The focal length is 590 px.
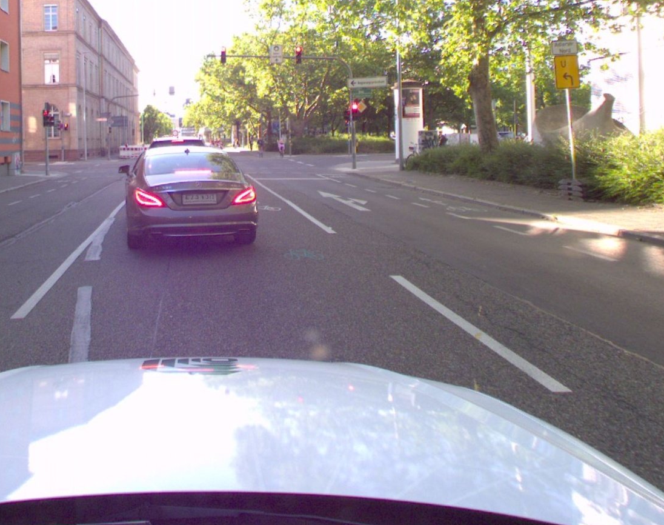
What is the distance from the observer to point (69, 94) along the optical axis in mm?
41171

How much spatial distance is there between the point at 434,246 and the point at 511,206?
5624 mm

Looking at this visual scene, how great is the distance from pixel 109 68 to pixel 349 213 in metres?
54.0

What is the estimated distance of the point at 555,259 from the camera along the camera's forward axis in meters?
8.44

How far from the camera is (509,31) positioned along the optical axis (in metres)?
21.4

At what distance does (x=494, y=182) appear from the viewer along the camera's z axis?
18.8 m

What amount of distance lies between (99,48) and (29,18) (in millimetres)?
12273

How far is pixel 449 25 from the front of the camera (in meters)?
17.5

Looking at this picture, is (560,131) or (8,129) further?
(8,129)

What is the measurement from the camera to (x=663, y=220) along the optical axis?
11.3 metres

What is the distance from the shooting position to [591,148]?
50.5ft

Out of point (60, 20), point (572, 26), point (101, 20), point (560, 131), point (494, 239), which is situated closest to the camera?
point (494, 239)

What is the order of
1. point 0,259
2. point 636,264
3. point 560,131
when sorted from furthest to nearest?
point 560,131, point 636,264, point 0,259

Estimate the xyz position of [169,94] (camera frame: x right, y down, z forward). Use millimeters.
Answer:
(-13455, -13573, 46375)

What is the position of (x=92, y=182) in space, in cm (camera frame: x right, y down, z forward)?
(-922, -284, 2138)

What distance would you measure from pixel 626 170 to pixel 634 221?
262cm

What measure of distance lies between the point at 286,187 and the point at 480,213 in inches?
283

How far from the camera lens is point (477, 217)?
40.6 feet

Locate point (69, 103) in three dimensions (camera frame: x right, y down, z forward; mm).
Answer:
(-20177, -11703, 41336)

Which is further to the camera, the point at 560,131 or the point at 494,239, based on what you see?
the point at 560,131

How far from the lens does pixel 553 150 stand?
15.8m

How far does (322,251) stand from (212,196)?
166cm

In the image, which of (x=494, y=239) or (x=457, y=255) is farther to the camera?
(x=494, y=239)
